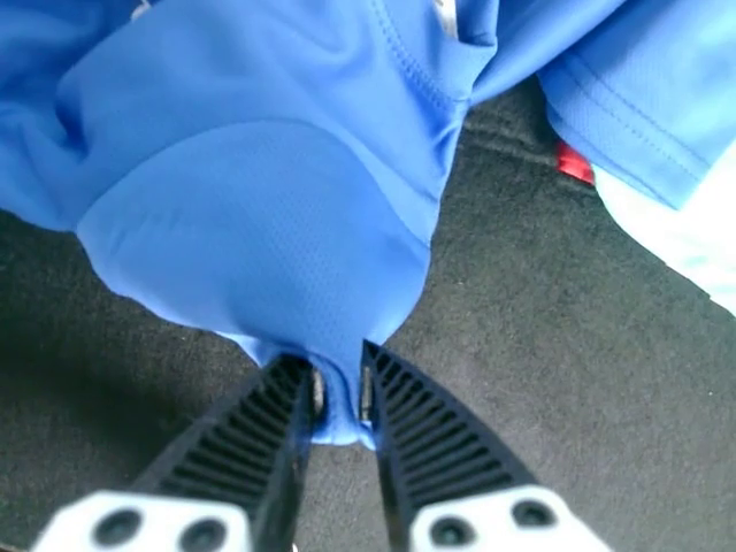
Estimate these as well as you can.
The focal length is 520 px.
> How long would a straight line from the spot at pixel 496,268 to the spot at pixel 559,39 be? [m] Roughly is fine. Just the number.
0.10
> how far away is the spot at pixel 559,39 from the camera in this shot
[m] Roughly is fine. Just the number.
0.19
> Is the spot at pixel 336,420 or is the spot at pixel 31,514 the farther one from the camera?
spot at pixel 31,514
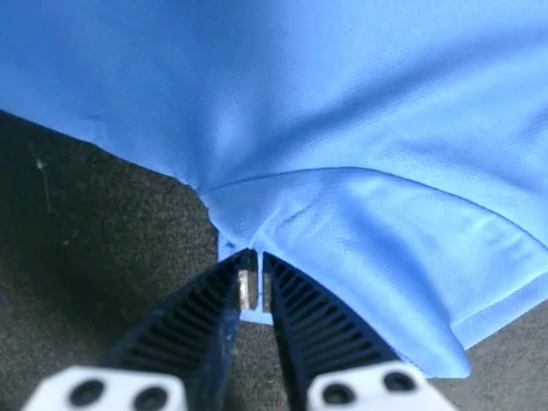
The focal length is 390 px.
> How long would a straight line from the spot at pixel 396,133 to the spot at pixel 272,259 be? [m] Roughly is fine. Just the number.
0.06
> how far away is the spot at pixel 396,133 from the camera in this shot
[m] Roughly is fine. Just the number.
0.14
> Is the spot at pixel 355,151 or is the spot at pixel 121,261 the farther one from the camera?
spot at pixel 121,261
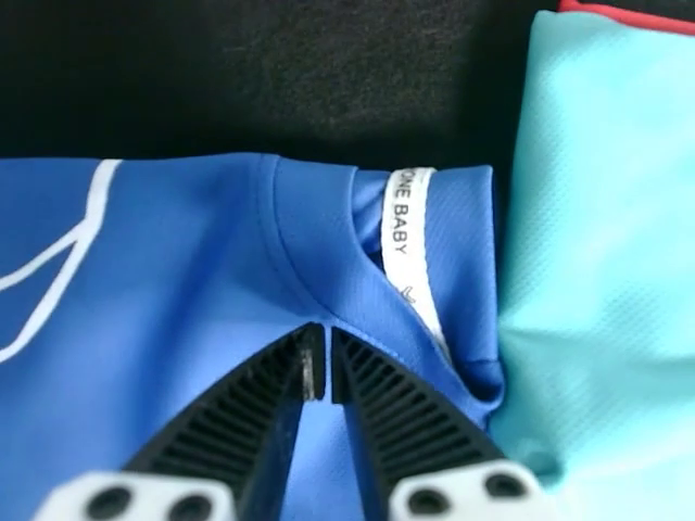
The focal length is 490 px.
> How long would a straight line from the spot at pixel 479,479 to the spot at pixel 414,466 be? [m] Roughly is fine. Just the number.
0.01
> how far away is the spot at pixel 479,479 from the camera in this shot
[m] Roughly is fine. Just the number.
0.08
> Is the spot at pixel 352,113 or is the spot at pixel 391,208 the farther one from the camera?
spot at pixel 352,113
